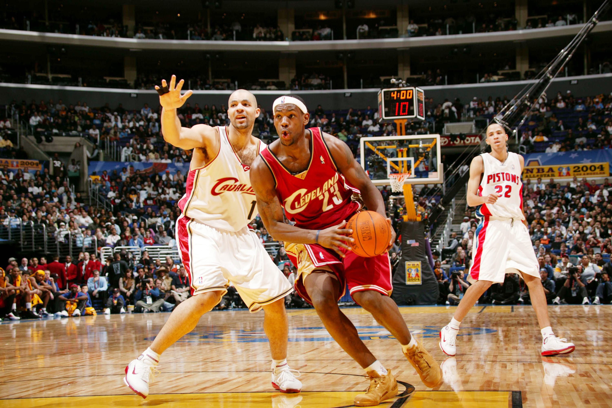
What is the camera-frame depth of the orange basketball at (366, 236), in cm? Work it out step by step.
Edge pixels: (368, 210), (368, 257)
True size across the view ≈ 28.9 cm
Apparent size = 257 - 210 = 47 px
Focal length ≈ 550 px
Distance = focal length · true size / apparent size = 550 · 28.9 / 47 = 338.2 cm
